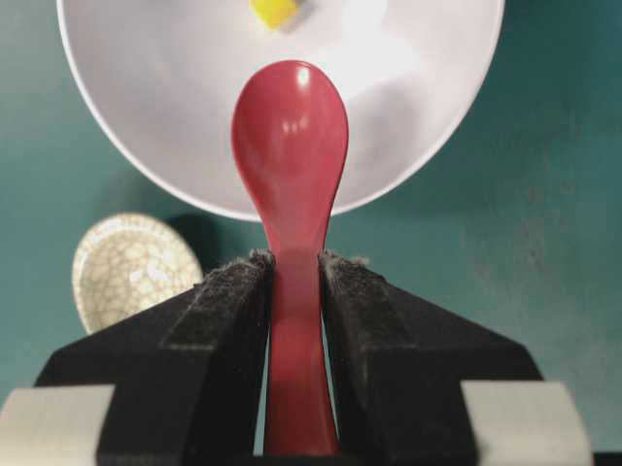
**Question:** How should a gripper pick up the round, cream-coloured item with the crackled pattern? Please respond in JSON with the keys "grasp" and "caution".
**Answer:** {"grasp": "Pinch the rim gently from opposite sides or across one edge.", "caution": "Apply light force and keep it level, as it may be fragile."}

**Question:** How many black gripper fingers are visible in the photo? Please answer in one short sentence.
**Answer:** There are two black gripper fingers visible.

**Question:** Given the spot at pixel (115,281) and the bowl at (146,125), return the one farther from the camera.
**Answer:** spot at pixel (115,281)

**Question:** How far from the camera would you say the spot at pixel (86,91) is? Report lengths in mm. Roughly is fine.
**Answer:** 228

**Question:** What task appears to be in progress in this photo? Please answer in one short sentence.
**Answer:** A red spoon is being held over a white bowl, apparently to be placed in it or used with its contents.

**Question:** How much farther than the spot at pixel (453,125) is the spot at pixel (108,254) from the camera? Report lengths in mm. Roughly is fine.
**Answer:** 85

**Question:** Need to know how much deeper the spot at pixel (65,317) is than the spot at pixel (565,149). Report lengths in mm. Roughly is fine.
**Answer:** 60

